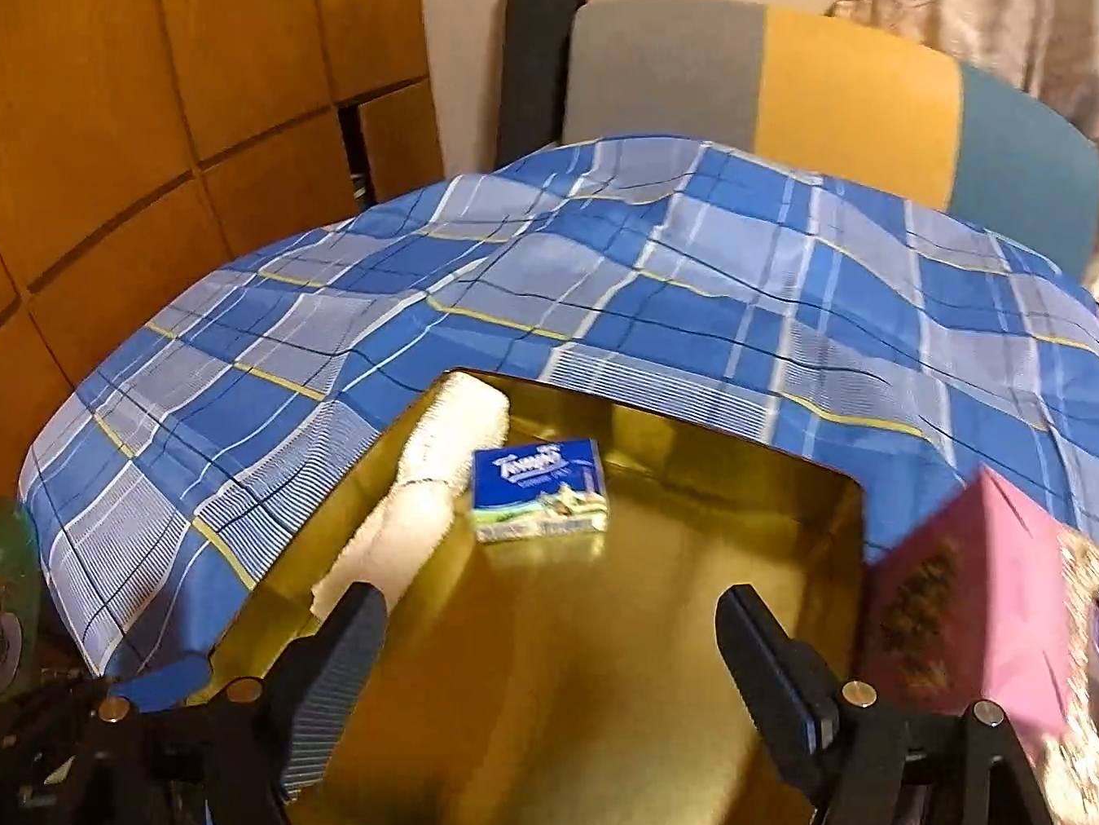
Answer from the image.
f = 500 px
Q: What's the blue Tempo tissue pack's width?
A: 7 cm.
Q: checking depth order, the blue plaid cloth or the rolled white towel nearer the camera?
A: The rolled white towel.
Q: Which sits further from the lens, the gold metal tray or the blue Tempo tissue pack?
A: The blue Tempo tissue pack.
